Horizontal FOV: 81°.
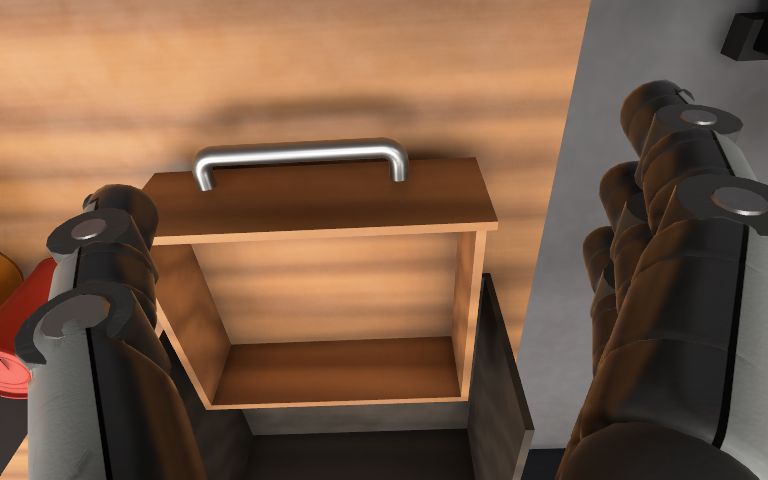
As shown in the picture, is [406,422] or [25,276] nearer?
[25,276]

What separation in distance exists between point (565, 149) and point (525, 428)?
39.23 inches

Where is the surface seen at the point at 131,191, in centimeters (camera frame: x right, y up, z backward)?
(-7.3, 1.4, -13.0)

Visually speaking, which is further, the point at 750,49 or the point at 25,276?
the point at 750,49

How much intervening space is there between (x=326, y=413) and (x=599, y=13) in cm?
95.7

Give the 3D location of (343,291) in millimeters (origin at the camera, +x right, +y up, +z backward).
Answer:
(-35, -44, -385)

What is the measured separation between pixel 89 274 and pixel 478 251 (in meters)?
0.216

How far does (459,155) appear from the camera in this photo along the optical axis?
335 mm

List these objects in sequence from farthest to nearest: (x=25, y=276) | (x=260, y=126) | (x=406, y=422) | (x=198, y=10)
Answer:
1. (x=406, y=422)
2. (x=25, y=276)
3. (x=260, y=126)
4. (x=198, y=10)

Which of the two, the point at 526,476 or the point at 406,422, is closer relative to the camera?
the point at 406,422

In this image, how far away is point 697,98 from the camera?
106.7cm

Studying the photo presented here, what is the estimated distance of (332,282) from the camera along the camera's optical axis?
14.90 inches

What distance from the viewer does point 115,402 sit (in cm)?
7.1

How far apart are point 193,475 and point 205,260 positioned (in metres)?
0.317

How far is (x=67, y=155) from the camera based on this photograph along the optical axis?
1.094 feet

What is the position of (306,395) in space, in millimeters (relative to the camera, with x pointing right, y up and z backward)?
(-65, -131, -380)

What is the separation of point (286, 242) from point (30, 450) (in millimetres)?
285

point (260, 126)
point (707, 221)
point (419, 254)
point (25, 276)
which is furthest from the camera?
point (25, 276)

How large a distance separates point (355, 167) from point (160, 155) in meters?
0.147

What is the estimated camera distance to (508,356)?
1.100ft

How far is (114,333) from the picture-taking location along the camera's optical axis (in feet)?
0.274

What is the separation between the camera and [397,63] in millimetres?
294

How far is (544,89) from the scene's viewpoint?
305mm
